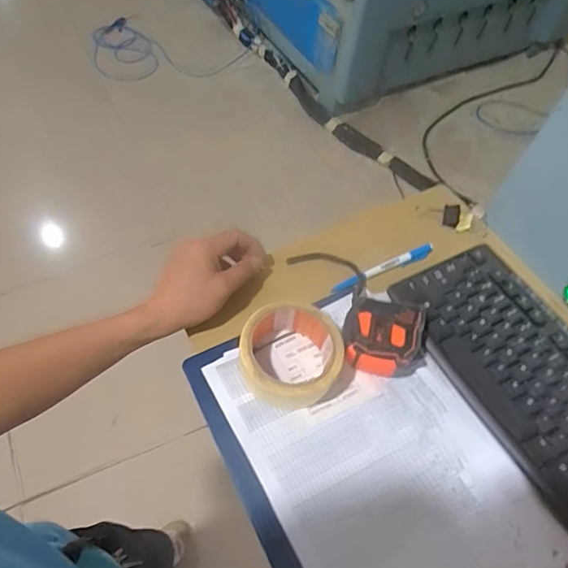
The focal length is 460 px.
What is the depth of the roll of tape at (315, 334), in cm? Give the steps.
Opposite edges: (290, 303), (290, 410)
Real size across the line of sight ≈ 10.7 cm
Apparent size = 410 − 303 = 107 px
Distance from the camera = focal length × real size ÷ apparent size = 460 × 10.7 ÷ 107 = 46.0 cm
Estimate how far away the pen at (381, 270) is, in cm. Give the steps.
Opposite edges: (331, 292), (432, 248)
Real size across the line of sight ≈ 13.1 cm
Apparent size = √((432 − 331)² + (292 − 248)²) = 110 px
Distance from the camera = focal length × real size ÷ apparent size = 460 × 13.1 ÷ 110 = 54.8 cm
